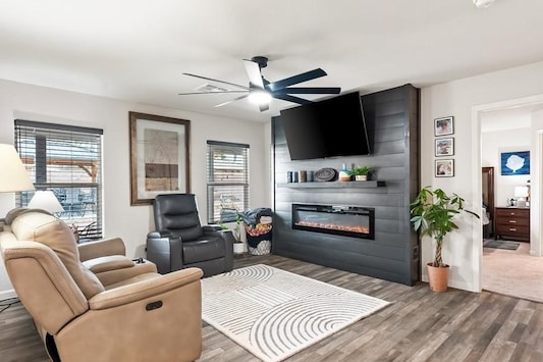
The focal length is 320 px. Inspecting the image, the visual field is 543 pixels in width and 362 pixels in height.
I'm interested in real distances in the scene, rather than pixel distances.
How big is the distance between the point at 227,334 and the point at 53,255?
1537 millimetres

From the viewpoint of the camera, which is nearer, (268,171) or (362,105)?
(362,105)

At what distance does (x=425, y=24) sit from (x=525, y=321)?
2.74m

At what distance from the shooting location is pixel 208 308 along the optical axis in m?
3.28

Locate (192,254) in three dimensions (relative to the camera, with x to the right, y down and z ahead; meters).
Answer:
(-1.04, 0.97, 4.25)

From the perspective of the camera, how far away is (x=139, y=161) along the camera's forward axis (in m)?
4.81

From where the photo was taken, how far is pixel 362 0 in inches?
83.7

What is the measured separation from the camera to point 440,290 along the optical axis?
361 centimetres

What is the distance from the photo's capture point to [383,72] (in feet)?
11.5

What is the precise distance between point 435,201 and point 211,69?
306cm

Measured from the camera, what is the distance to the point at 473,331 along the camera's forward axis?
2.63 m

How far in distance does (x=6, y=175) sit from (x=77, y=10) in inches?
50.9

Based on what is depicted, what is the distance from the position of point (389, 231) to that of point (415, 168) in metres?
0.87

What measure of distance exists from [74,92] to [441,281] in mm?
5095

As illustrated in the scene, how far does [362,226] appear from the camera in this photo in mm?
4425

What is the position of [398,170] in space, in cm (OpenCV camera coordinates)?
(162, -13, 399)

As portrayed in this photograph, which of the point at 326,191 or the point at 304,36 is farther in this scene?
the point at 326,191

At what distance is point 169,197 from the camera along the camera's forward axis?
486 centimetres

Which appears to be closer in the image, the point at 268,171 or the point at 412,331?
the point at 412,331

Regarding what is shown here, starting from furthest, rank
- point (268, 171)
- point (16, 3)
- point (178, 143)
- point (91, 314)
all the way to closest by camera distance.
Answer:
point (268, 171) → point (178, 143) → point (16, 3) → point (91, 314)

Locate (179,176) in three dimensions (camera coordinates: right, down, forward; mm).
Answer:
(-1465, -61, 5234)

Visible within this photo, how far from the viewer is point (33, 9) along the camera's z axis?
230 cm

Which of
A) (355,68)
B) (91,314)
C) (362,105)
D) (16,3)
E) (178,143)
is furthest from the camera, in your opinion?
(178,143)
